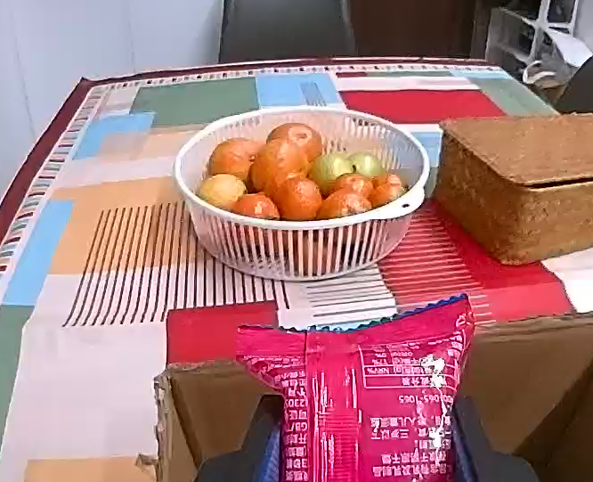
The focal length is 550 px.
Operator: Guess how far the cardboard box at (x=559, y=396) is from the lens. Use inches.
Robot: 11 inches.
